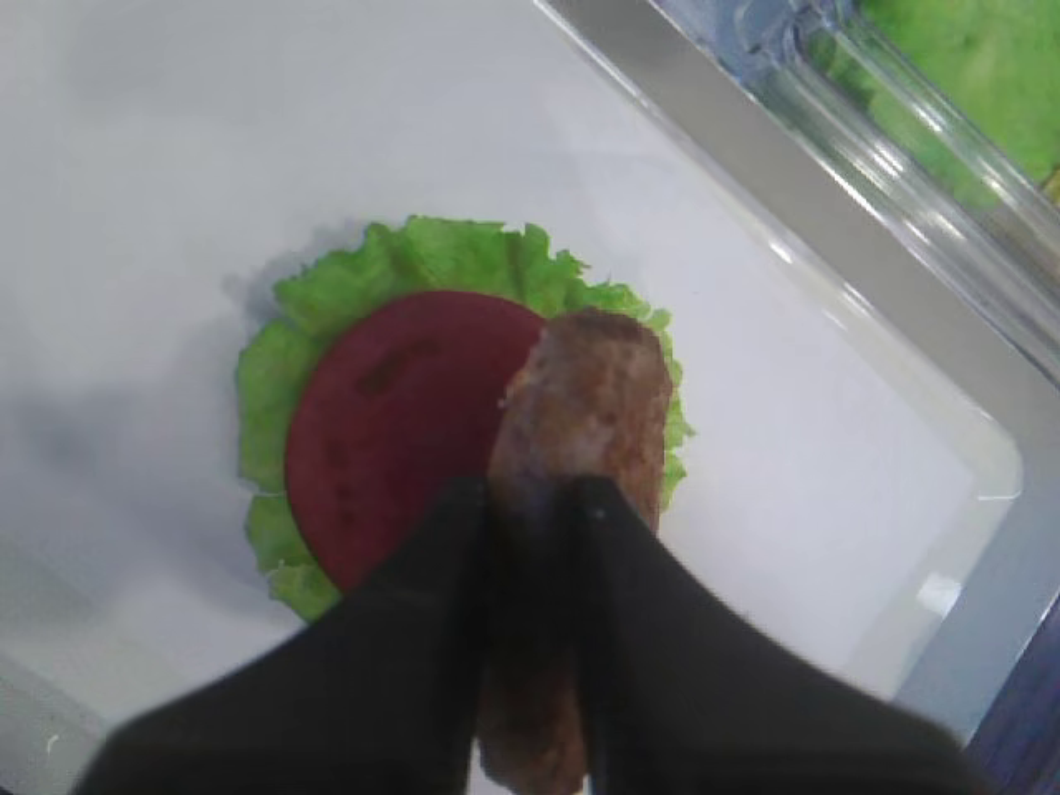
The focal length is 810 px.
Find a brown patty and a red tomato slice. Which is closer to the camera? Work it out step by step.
Brown patty: at (570, 449), depth ~ 11.6 cm
Red tomato slice: at (399, 421), depth ~ 19.6 cm
Depths: 11.6 < 19.6
Closer to the camera: brown patty
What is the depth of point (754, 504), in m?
0.251
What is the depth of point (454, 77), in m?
0.231
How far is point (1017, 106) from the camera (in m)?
0.242
